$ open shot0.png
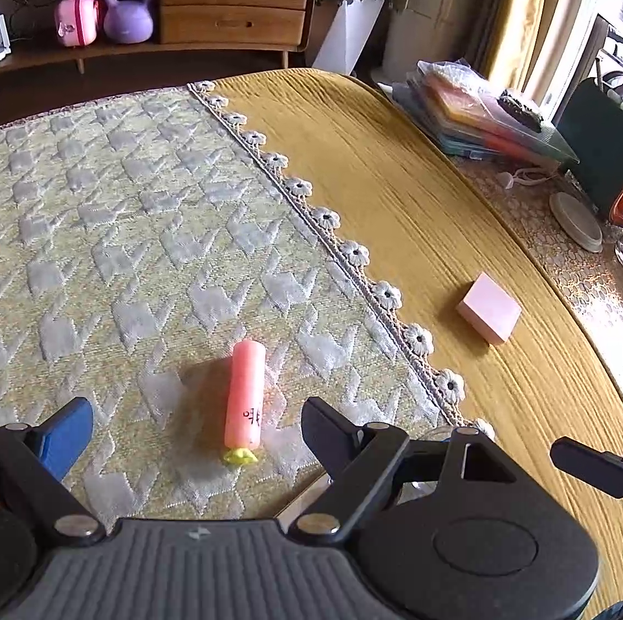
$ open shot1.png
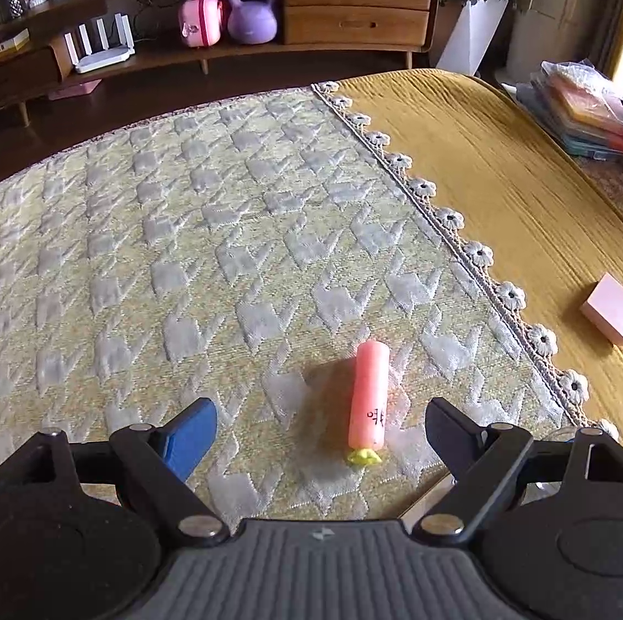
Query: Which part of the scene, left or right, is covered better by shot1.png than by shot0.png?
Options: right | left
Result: left
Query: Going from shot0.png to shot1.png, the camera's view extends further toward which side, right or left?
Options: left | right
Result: left
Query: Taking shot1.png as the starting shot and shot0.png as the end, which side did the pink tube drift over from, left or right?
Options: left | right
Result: right
